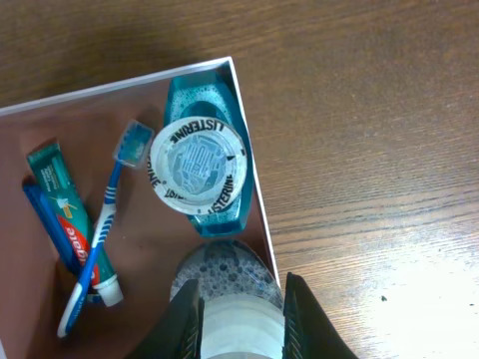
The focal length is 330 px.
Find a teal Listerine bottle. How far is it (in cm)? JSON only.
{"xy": [213, 159], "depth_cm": 10.1}
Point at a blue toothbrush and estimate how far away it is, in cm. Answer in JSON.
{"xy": [135, 143], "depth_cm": 26.1}
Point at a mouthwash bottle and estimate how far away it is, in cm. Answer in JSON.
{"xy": [202, 96], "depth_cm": 13.6}
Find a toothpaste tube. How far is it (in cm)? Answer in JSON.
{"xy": [48, 169], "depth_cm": 26.8}
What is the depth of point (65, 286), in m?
0.288
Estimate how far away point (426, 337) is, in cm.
29.2
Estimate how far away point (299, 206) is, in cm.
27.9
